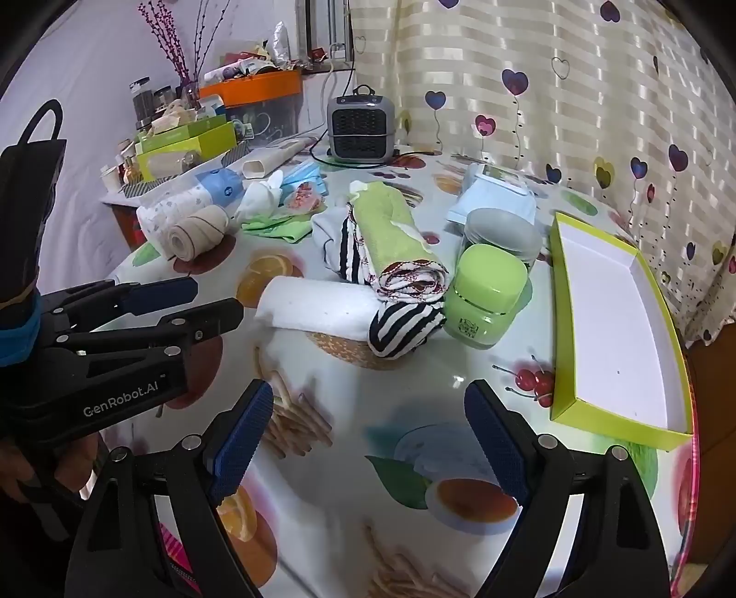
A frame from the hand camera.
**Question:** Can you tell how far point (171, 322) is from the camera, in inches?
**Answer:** 4.3 inches.

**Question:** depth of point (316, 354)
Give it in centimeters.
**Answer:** 20.0 centimeters.

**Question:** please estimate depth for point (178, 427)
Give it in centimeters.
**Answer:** 15.5 centimeters.

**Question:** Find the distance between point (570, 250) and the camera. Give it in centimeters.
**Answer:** 28.9 centimeters.

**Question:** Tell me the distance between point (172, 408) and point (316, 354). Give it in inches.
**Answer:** 4.7 inches.

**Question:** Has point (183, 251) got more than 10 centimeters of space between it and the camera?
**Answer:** Yes.

